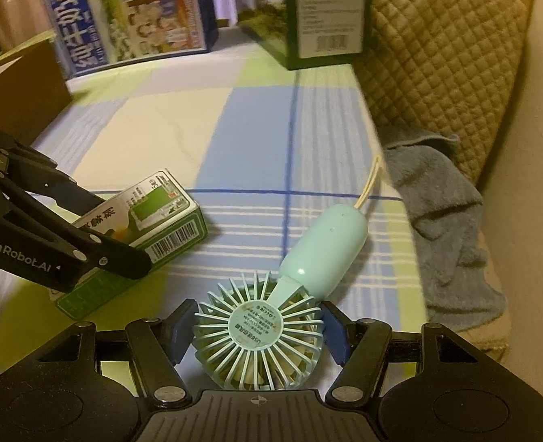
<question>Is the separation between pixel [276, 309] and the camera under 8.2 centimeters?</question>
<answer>nope</answer>
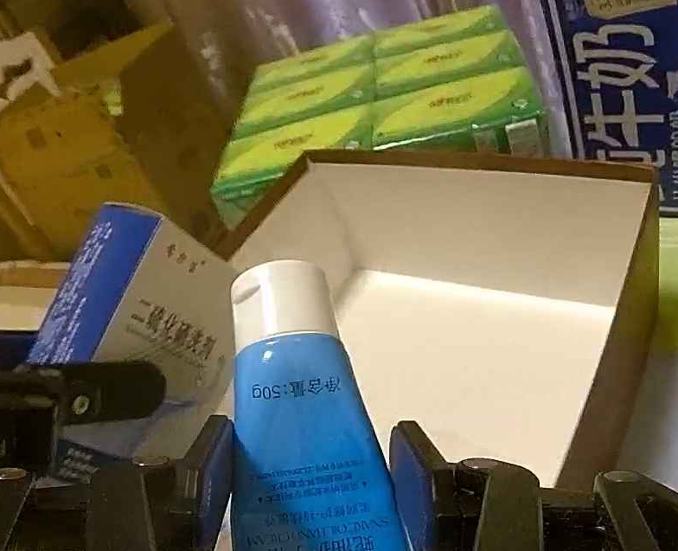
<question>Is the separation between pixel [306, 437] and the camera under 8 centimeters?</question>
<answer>nope</answer>
